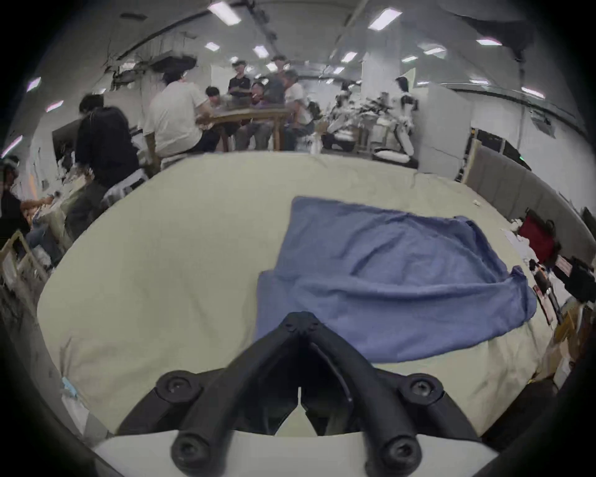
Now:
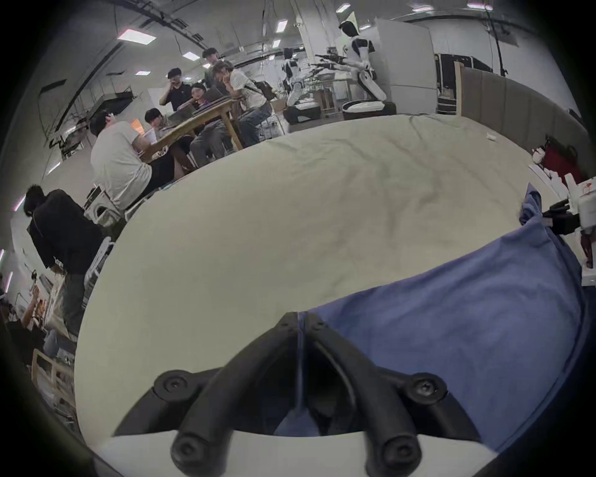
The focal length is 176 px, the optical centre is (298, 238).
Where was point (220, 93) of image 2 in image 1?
[278, 99]
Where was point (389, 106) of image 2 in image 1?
[414, 162]
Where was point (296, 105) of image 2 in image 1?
[335, 134]
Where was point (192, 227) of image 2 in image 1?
[249, 182]
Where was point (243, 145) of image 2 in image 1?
[281, 148]
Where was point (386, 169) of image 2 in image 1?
[379, 192]
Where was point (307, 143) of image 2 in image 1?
[336, 165]
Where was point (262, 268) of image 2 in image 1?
[298, 208]
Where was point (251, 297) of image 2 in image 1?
[290, 215]
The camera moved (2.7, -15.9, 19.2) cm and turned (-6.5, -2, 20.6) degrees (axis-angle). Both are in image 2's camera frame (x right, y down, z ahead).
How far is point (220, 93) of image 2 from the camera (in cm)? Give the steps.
Match in image 1: (278, 99)
Lens distortion: too large to triangulate
Depth ≈ 110.6 cm
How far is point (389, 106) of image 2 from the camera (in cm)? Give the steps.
Match in image 1: (414, 162)
Lens distortion: too large to triangulate
Depth ≈ 163.0 cm
